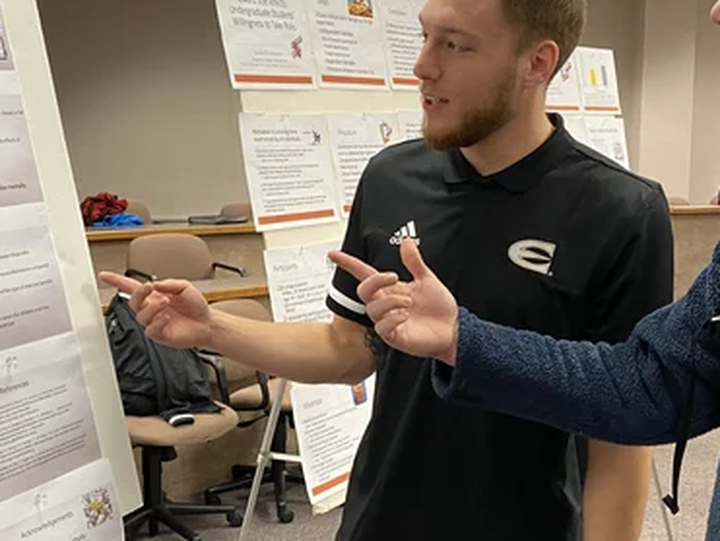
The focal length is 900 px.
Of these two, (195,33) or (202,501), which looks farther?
(195,33)

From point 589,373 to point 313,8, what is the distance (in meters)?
1.68

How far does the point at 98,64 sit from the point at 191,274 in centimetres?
498

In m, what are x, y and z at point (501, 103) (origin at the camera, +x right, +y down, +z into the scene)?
(0.19, -0.22, 1.21)

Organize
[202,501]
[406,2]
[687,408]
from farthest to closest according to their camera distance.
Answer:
[202,501] → [406,2] → [687,408]

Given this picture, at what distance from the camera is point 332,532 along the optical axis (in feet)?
10.9

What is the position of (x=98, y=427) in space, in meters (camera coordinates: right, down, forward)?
(-0.34, 0.20, 1.14)

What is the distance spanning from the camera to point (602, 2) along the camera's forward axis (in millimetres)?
9536

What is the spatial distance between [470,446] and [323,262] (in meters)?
1.30

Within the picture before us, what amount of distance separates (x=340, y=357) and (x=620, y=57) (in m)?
8.74

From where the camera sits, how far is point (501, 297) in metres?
1.18

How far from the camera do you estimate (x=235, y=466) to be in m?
3.87

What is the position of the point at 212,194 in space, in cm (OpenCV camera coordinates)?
(-150, -76, 905)

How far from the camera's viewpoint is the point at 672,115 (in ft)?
30.4

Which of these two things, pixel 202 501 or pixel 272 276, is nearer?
pixel 272 276

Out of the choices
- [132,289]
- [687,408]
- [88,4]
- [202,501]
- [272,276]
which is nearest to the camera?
[687,408]

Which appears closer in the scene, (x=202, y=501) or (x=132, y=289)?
(x=132, y=289)

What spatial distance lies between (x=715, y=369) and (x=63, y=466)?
76cm

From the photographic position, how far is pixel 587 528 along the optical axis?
3.80ft

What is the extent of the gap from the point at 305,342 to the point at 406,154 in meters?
0.32

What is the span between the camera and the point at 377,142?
2572 mm

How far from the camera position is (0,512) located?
1.00 meters

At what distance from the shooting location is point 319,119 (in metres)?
2.43
